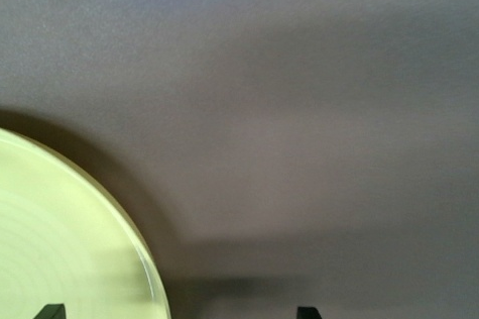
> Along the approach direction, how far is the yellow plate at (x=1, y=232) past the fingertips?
1.0 cm
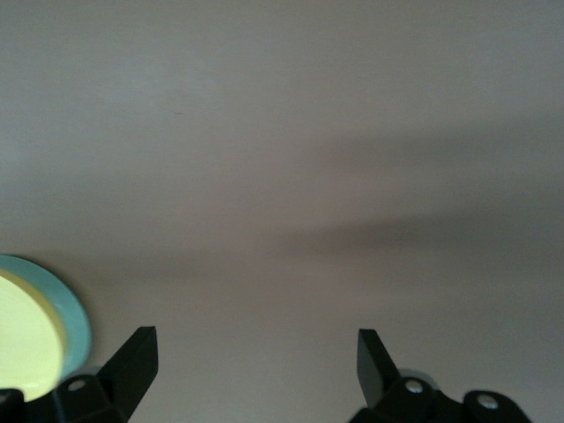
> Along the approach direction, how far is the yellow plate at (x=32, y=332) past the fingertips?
18.7 cm
